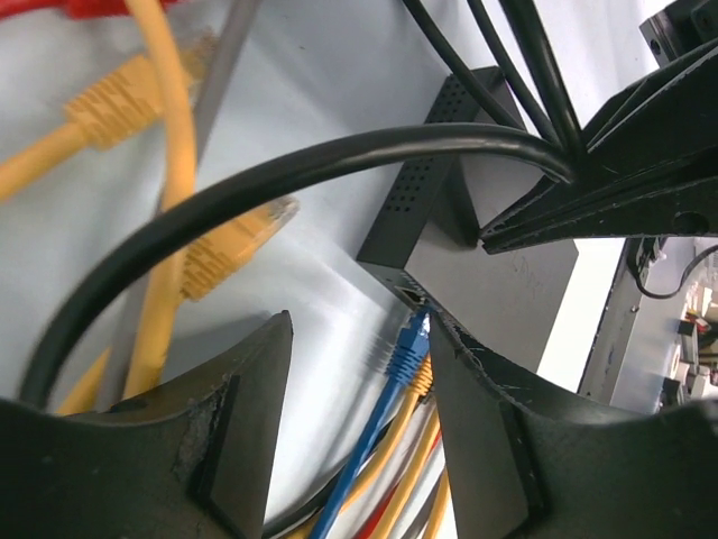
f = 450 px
1. How far do the arm's fingertips sit from the yellow plug at [120, 106]? (in centimeters)
8.7
